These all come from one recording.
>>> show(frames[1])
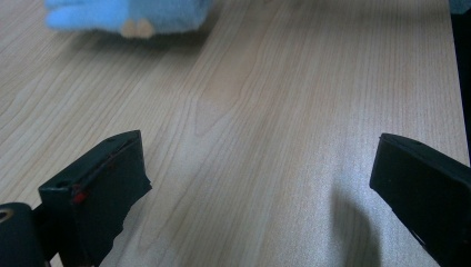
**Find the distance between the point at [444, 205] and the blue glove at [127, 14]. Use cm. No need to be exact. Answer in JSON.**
{"estimate_cm": 16}

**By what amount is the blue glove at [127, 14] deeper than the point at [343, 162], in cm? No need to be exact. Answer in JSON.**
{"estimate_cm": 2}

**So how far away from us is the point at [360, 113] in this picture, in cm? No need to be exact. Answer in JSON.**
{"estimate_cm": 13}

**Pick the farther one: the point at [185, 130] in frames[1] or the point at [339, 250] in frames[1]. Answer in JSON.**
{"estimate": "point at [185, 130] in frames[1]"}

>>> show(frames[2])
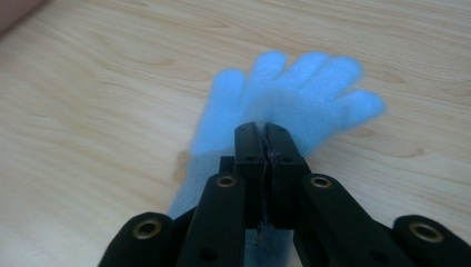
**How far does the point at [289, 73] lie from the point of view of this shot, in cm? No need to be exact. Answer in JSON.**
{"estimate_cm": 19}

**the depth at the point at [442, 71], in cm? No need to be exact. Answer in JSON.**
{"estimate_cm": 20}

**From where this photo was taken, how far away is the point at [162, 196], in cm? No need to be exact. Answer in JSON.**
{"estimate_cm": 16}

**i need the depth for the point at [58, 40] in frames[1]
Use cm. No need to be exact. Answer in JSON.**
{"estimate_cm": 19}

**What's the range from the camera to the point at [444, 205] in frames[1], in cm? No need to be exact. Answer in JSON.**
{"estimate_cm": 6}

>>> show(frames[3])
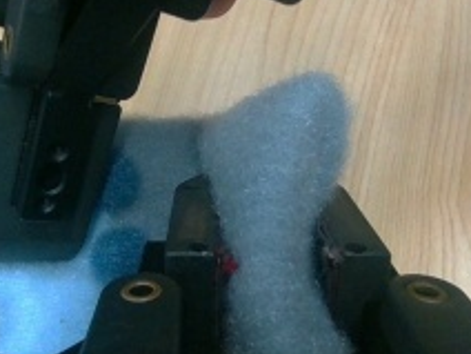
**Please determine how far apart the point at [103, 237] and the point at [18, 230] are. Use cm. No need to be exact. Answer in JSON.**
{"estimate_cm": 2}

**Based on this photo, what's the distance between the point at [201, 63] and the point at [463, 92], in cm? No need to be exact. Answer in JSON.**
{"estimate_cm": 15}

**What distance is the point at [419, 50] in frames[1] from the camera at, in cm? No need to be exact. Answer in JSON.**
{"estimate_cm": 15}

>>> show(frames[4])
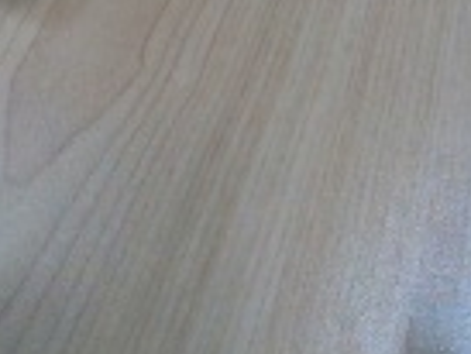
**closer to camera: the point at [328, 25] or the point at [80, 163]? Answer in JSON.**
{"estimate": "point at [80, 163]"}

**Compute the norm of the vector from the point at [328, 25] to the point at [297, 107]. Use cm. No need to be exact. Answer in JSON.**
{"estimate_cm": 2}

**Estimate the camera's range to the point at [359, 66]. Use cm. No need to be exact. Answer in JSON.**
{"estimate_cm": 14}

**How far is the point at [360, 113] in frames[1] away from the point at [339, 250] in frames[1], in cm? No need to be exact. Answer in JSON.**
{"estimate_cm": 7}

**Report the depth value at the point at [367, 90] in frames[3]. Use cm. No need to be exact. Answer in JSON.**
{"estimate_cm": 27}

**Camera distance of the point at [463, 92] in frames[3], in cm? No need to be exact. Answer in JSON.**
{"estimate_cm": 25}

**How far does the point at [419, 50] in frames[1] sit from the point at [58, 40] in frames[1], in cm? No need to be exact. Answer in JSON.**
{"estimate_cm": 26}

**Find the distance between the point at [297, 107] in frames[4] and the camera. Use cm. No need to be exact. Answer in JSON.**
{"estimate_cm": 14}

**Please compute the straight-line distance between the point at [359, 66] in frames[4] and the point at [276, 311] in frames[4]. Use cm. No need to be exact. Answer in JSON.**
{"estimate_cm": 5}

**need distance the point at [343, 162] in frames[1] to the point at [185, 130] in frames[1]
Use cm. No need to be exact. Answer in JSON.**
{"estimate_cm": 8}

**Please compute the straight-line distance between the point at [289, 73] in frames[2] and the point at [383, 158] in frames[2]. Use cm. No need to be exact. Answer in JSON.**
{"estimate_cm": 9}

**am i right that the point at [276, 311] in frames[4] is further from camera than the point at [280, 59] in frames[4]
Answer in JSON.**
{"estimate": false}

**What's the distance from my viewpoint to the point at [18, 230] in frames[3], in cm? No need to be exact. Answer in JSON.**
{"estimate_cm": 10}

